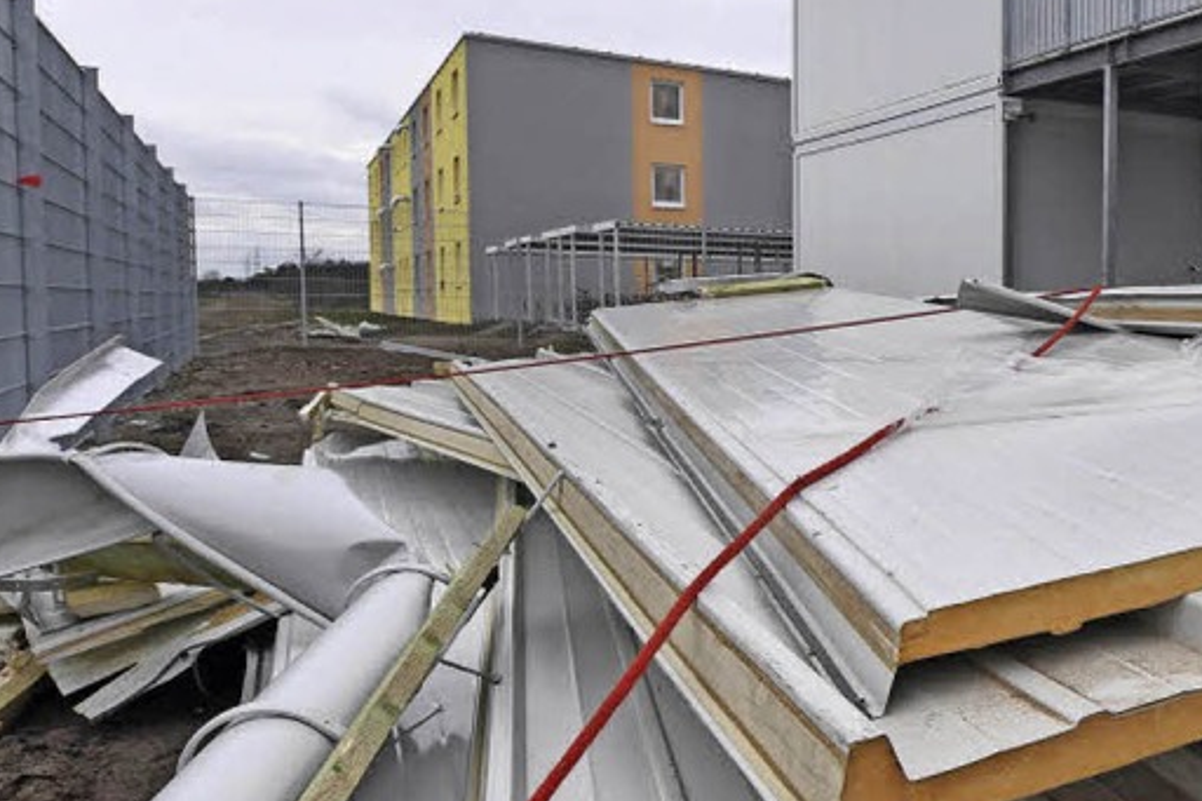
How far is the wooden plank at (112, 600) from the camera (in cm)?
358.4
